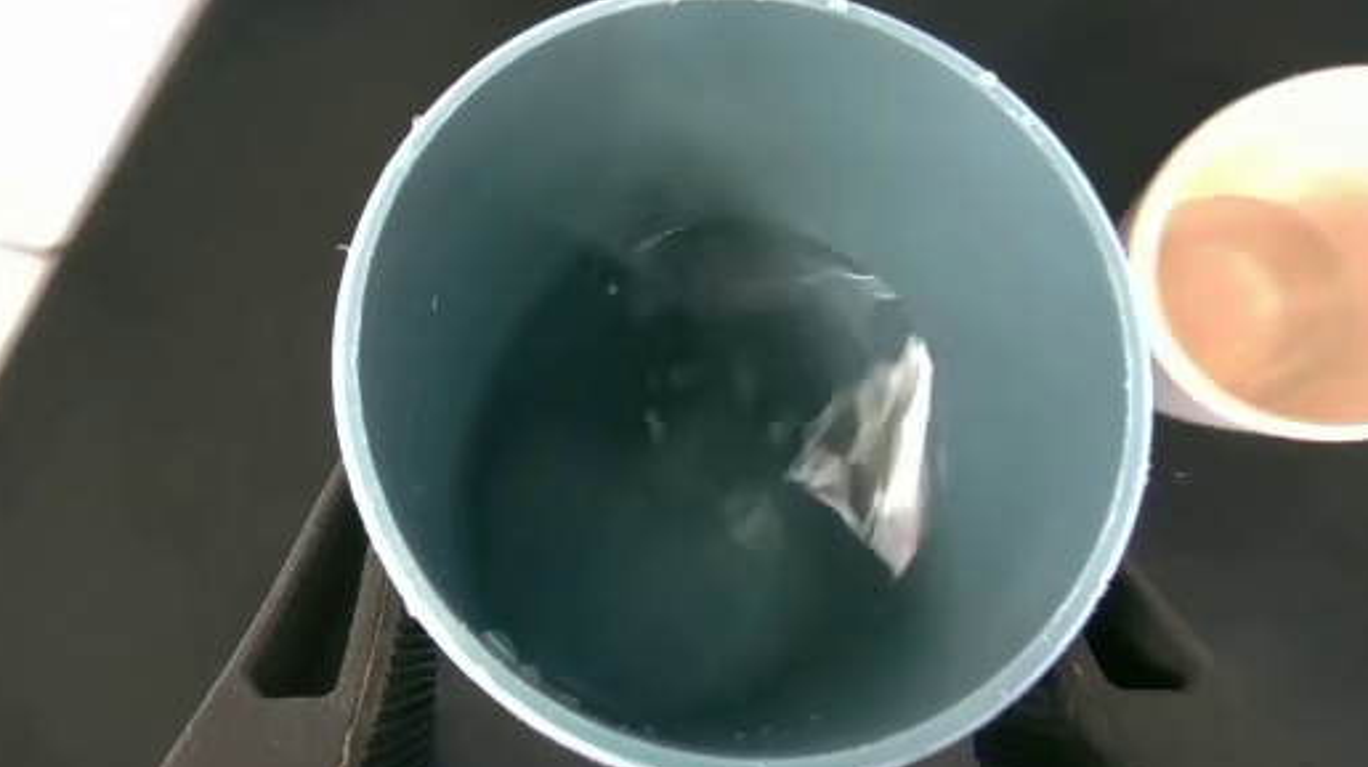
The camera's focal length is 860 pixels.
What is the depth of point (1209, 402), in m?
0.188
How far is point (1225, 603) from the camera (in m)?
0.269
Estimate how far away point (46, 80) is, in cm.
36.9
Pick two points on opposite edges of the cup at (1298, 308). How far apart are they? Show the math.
Actual size ≈ 7.5 cm
Edge pixels: (1298, 75), (1298, 439)
Size in pixels = 439 - 75 = 364 px
